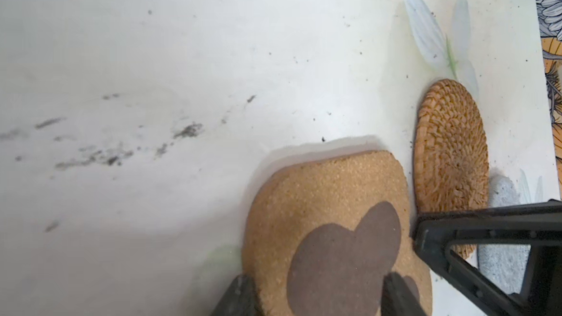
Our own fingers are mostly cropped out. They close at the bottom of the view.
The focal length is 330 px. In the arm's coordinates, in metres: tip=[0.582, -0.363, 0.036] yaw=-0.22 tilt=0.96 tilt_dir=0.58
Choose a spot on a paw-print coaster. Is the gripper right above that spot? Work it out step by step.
Paw-print coaster: pixel (326, 236)
Going straight down, the gripper lands at: (288, 287)
Offset right in the picture ~ 0.017 m
Offset up in the picture ~ 0.013 m
Picture right, in the arm's axes = (cos(yaw), sin(yaw)) = (cos(-0.22), sin(-0.22)) = (0.976, -0.218)
Picture up, in the arm's axes = (-sin(yaw), cos(yaw)) = (0.218, 0.976)
Move = offset right * picture right + offset up * picture up = 0.017 * (0.976, -0.218) + 0.013 * (0.218, 0.976) = (0.019, 0.009) m
New position = tip + move = (0.582, -0.363) + (0.019, 0.009) = (0.601, -0.354) m
Distance to move = sqrt(0.019**2 + 0.009**2) = 0.021 m
Lined up (within 0.02 m)? 0.021 >= 0.02, so no
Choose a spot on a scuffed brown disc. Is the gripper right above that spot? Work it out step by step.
Scuffed brown disc: pixel (451, 146)
Going straight down, the gripper lands at: (288, 287)
Offset right in the picture ~ 0.131 m
Offset up in the picture ~ 0.047 m
Picture right, in the arm's axes = (cos(yaw), sin(yaw)) = (cos(-0.22), sin(-0.22)) = (0.976, -0.218)
Picture up, in the arm's axes = (-sin(yaw), cos(yaw)) = (0.218, 0.976)
Move = offset right * picture right + offset up * picture up = 0.131 * (0.976, -0.218) + 0.047 * (0.218, 0.976) = (0.138, 0.017) m
New position = tip + move = (0.582, -0.363) + (0.138, 0.017) = (0.720, -0.346) m
Distance to move = sqrt(0.138**2 + 0.017**2) = 0.139 m
Lined up (within 0.02 m)? 0.139 >= 0.02, so no
